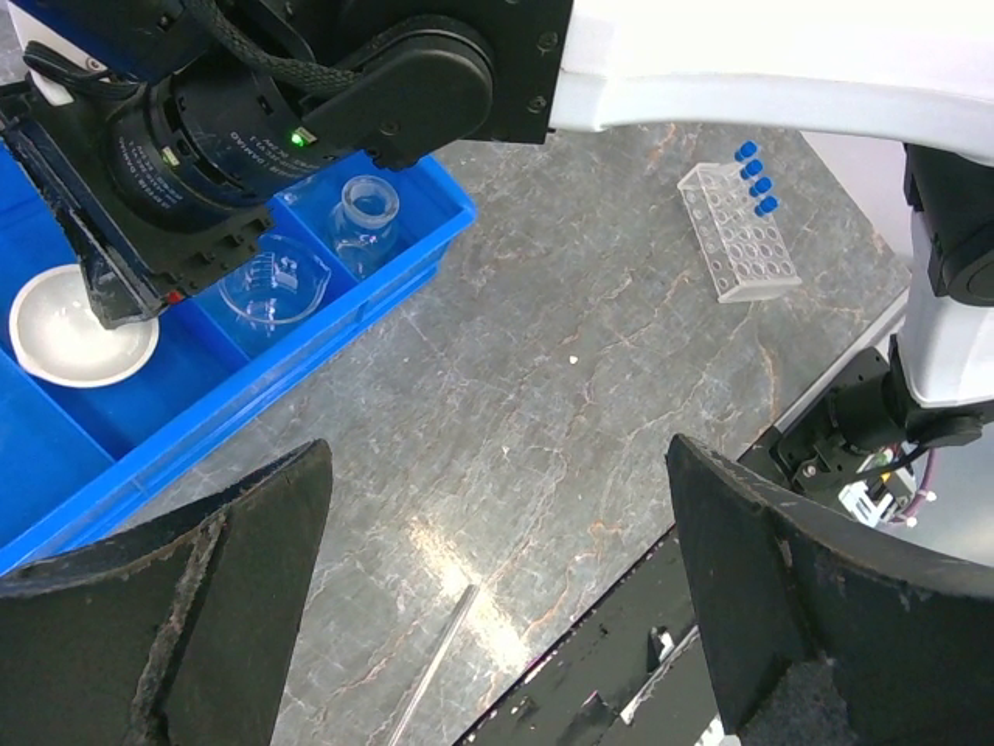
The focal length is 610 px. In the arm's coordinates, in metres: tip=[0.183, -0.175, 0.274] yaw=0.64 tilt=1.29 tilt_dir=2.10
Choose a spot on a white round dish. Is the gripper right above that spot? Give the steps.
White round dish: at (59, 342)
Where the gripper would land: (355, 559)
Error right in the image ≈ -0.174 m
Error up in the image ≈ 0.105 m
Image right, in the arm's axes = (cos(yaw), sin(yaw)) = (cos(0.64), sin(0.64)) = (0.802, 0.597)
Image up, in the arm's axes = (-sin(yaw), cos(yaw)) = (-0.597, 0.802)
Move = error right × image right + error up × image up = -0.174 × (0.802, 0.597) + 0.105 × (-0.597, 0.802) = (-0.202, -0.020) m
New position = tip + move = (0.183, -0.175) + (-0.202, -0.020) = (-0.019, -0.195) m
Length of the move = √((-0.202)² + (-0.020)²) = 0.203 m
Lined up (within 0.02 m)? 0.203 ≥ 0.02, so no
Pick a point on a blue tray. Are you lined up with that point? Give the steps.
Blue tray: at (59, 446)
Where the gripper would land: (355, 559)
Error right in the image ≈ -0.170 m
Error up in the image ≈ 0.054 m
Image right, in the arm's axes = (cos(yaw), sin(yaw)) = (cos(0.64), sin(0.64)) = (0.802, 0.597)
Image up, in the arm's axes = (-sin(yaw), cos(yaw)) = (-0.597, 0.802)
Move = error right × image right + error up × image up = -0.170 × (0.802, 0.597) + 0.054 × (-0.597, 0.802) = (-0.169, -0.058) m
New position = tip + move = (0.183, -0.175) + (-0.169, -0.058) = (0.014, -0.233) m
Length of the move = √((-0.169)² + (-0.058)²) = 0.179 m
Lined up (within 0.02 m)? 0.179 ≥ 0.02, so no
